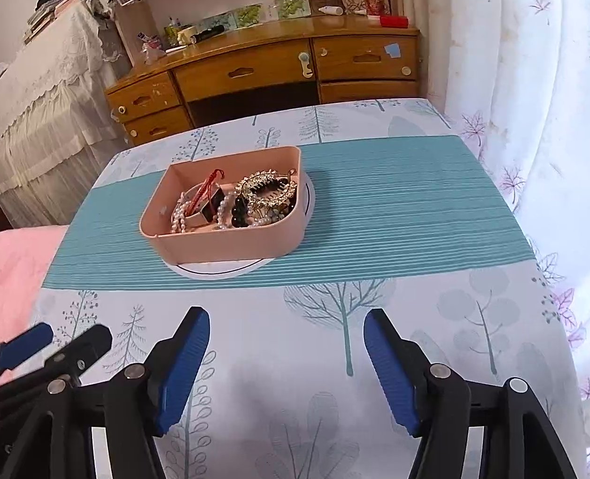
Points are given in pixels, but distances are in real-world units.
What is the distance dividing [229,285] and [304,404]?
5.30 inches

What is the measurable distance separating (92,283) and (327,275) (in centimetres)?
30.1

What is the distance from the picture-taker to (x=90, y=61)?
84.1 centimetres

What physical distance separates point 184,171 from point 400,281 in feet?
0.97

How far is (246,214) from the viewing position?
324 mm

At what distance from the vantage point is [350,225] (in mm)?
295

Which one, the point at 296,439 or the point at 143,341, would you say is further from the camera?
the point at 143,341

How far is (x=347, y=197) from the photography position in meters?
0.32

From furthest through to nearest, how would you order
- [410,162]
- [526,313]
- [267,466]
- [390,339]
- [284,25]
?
[284,25]
[410,162]
[526,313]
[267,466]
[390,339]

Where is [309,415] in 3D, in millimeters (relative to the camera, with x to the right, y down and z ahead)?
(12, 131, 185)

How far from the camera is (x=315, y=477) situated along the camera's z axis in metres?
0.15

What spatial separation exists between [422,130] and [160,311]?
429 mm

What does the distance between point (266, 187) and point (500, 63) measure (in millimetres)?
471

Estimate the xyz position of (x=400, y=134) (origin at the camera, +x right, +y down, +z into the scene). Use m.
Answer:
(0.158, -0.156, 0.389)

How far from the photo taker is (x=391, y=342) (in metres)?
0.09

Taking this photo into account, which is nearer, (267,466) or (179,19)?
(267,466)

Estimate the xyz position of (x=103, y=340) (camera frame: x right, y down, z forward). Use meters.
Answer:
(-0.114, 0.060, 0.137)

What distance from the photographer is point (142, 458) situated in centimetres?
4.4

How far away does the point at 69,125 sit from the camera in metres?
0.88

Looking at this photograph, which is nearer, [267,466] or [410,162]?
[267,466]

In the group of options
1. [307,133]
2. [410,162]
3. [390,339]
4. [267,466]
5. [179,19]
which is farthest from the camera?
[179,19]

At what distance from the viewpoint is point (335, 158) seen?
0.37 m

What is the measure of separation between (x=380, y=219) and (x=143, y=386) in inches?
10.62
